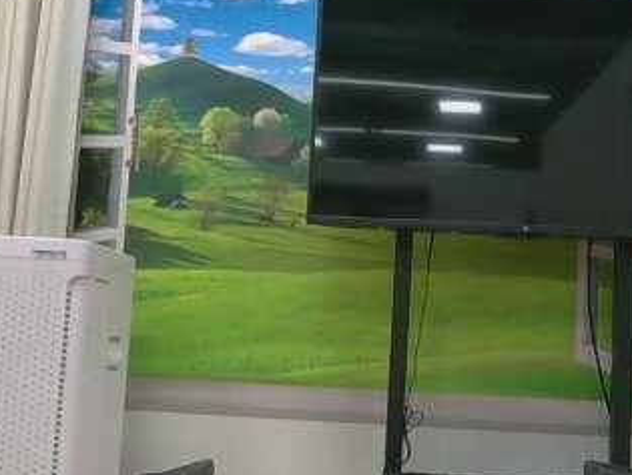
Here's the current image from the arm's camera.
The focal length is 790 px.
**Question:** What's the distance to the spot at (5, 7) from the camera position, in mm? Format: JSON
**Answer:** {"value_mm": 2080}

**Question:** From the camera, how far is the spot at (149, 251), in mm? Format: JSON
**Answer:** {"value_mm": 2081}

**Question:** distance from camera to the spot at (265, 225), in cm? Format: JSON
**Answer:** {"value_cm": 204.4}

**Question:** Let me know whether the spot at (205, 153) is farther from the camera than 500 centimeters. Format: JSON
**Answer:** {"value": false}

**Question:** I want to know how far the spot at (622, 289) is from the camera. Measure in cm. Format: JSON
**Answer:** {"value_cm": 176.5}

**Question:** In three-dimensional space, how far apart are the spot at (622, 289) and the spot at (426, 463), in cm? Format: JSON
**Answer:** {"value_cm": 63.3}

